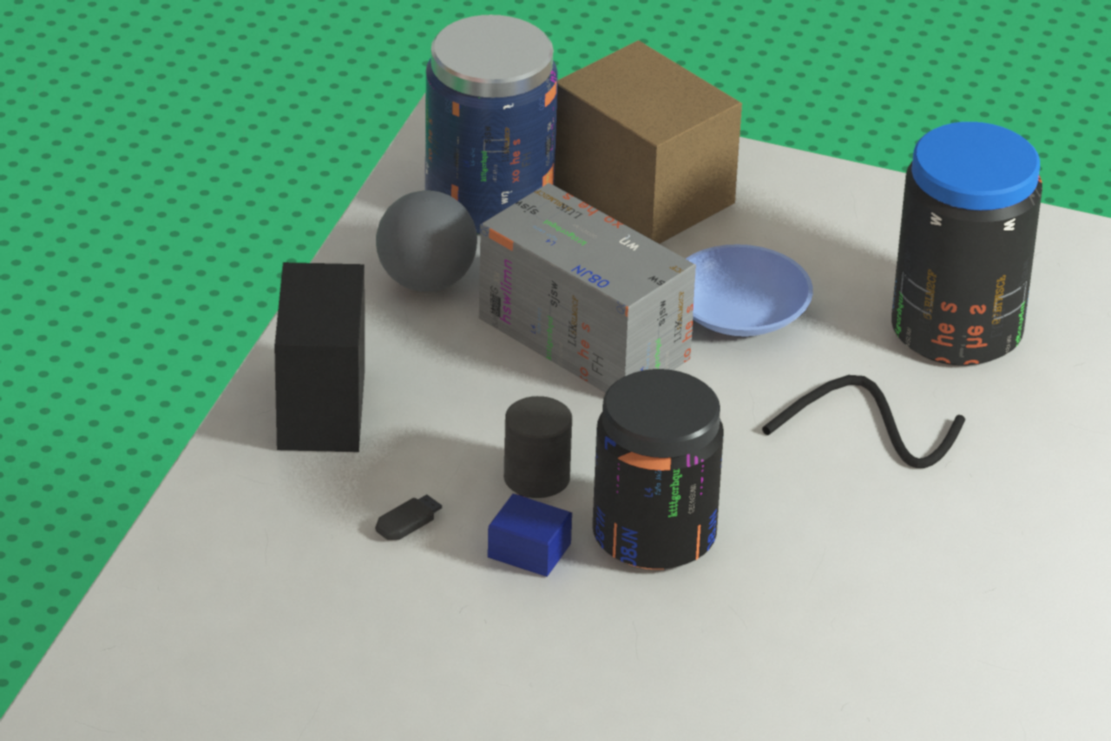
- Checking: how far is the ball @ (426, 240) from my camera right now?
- 2.51m, roughly.
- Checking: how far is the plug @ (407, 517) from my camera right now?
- 2.36m, roughly.
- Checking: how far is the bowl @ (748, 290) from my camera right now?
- 2.56m, roughly.
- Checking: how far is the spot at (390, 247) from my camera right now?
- 2.52m, roughly.
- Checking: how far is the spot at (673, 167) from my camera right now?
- 2.57m, roughly.
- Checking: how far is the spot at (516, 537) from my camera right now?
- 2.32m, roughly.
